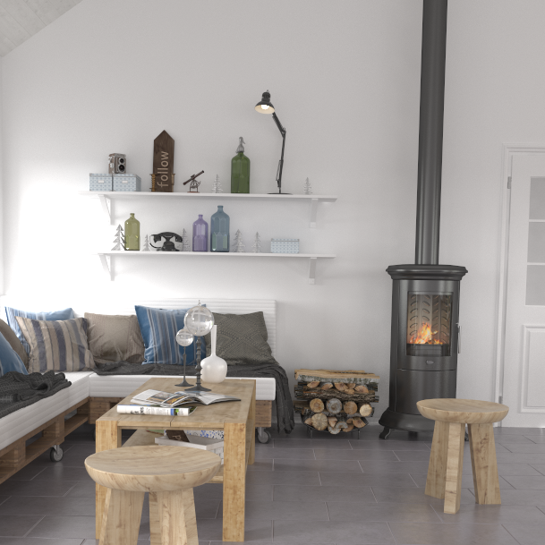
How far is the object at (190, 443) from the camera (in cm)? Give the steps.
Edges: (155, 437), (223, 457)
Physical size ≈ 30.6 cm
Size in the image = √((223 − 155)² + (457 − 437)²) = 71 px
Focal length ≈ 790 px
Depth = focal length × physical size ÷ size in the image = 790 × 30.6 ÷ 71 = 340.5 cm
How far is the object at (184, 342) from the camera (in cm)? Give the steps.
Edges: (184, 327), (183, 387)
Physical size ≈ 31.9 cm
Size in the image = √((184 − 183)² + (387 − 327)²) = 60 px
Depth = focal length × physical size ÷ size in the image = 790 × 31.9 ÷ 60 = 420.0 cm
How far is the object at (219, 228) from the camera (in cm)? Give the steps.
Edges: (219, 205), (219, 252)
Physical size ≈ 33.7 cm
Size in the image = 252 − 205 = 47 px
Depth = focal length × physical size ÷ size in the image = 790 × 33.7 ÷ 47 = 566.4 cm
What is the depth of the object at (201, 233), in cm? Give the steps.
Edges: (200, 214), (200, 252)
Physical size ≈ 27.1 cm
Size in the image = 252 − 214 = 38 px
Depth = focal length × physical size ÷ size in the image = 790 × 27.1 ÷ 38 = 563.4 cm
